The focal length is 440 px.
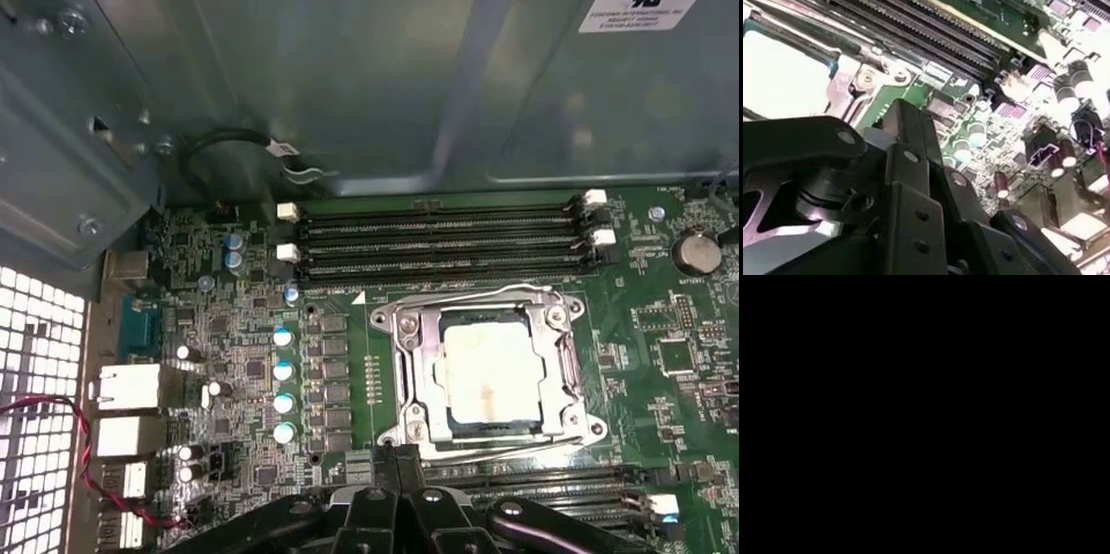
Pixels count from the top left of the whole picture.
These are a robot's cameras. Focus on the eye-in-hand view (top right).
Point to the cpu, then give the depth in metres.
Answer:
(777,75), 0.188 metres

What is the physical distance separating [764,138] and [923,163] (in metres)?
0.05

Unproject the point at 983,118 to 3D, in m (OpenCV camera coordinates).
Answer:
(0.026, -0.009, 0.208)

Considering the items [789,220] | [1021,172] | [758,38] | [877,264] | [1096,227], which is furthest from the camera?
[1021,172]

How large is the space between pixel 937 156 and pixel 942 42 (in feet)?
0.20

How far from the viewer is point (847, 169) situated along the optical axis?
11.0 centimetres

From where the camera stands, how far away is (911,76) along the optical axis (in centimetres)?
19.2

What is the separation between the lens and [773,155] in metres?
0.09

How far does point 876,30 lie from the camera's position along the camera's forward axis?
0.18 metres

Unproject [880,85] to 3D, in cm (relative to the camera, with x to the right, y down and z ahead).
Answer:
(-2.1, -2.3, 19.2)

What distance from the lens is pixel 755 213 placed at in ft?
0.31

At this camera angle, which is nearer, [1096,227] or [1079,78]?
[1079,78]

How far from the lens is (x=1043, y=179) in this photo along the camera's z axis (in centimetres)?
23.0

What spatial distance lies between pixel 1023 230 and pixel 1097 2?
88 millimetres

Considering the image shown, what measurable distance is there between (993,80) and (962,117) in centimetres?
3.0

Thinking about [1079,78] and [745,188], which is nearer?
[745,188]

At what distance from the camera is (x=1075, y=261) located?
22.0cm

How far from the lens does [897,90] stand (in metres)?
0.20
